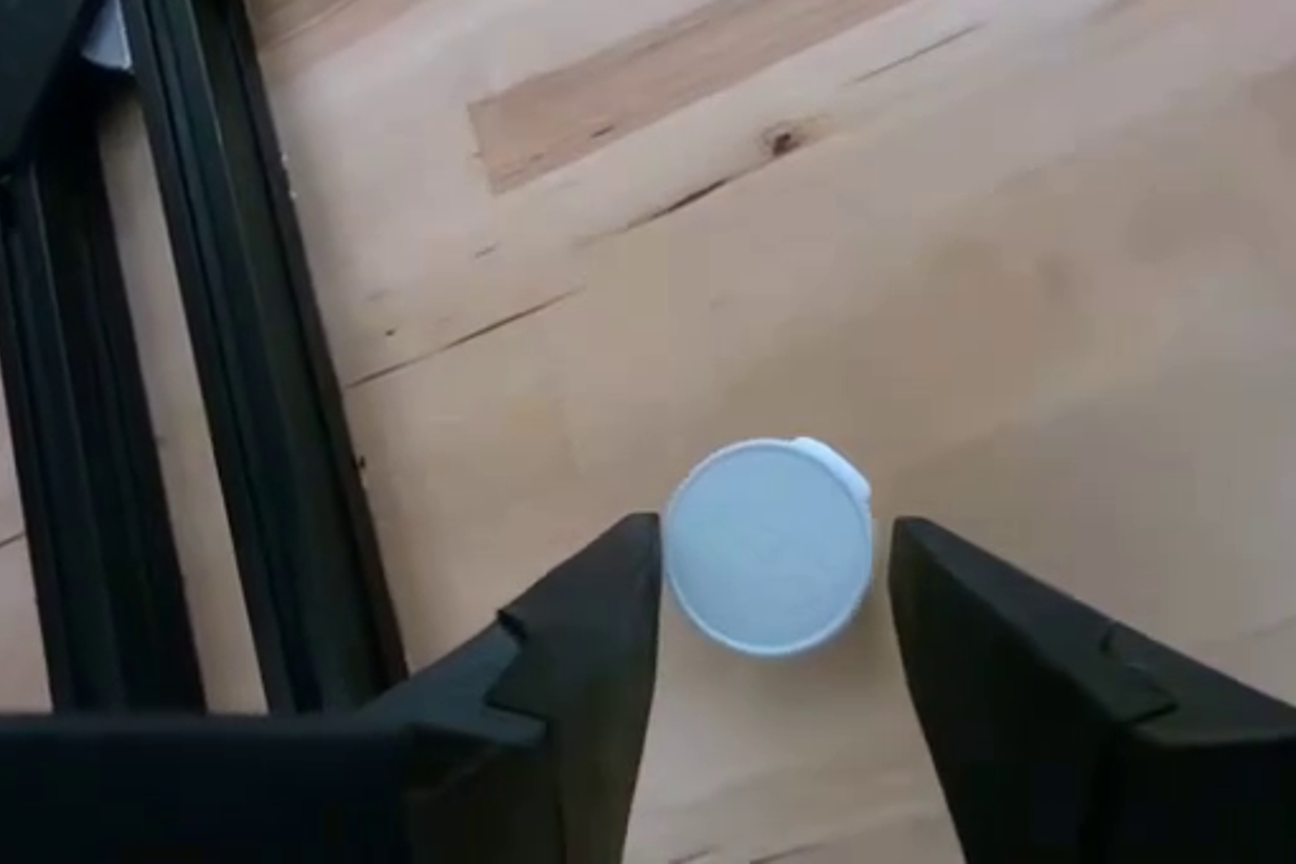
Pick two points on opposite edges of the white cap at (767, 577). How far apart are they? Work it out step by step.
Actual span: about 2.7 cm
Edge pixels: (767, 438), (767, 656)
Span in the image = 656 - 438 = 218 px
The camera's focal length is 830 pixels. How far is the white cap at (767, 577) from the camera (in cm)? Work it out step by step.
Depth = focal length * actual span / span in the image = 830 * 2.7 / 218 = 10.3 cm
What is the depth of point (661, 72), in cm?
18.3
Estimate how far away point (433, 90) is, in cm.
19.8
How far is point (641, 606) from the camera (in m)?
0.086
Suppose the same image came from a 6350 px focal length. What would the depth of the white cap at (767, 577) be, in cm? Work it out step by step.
Depth = focal length * actual span / span in the image = 6350 * 2.7 / 218 = 78.6 cm
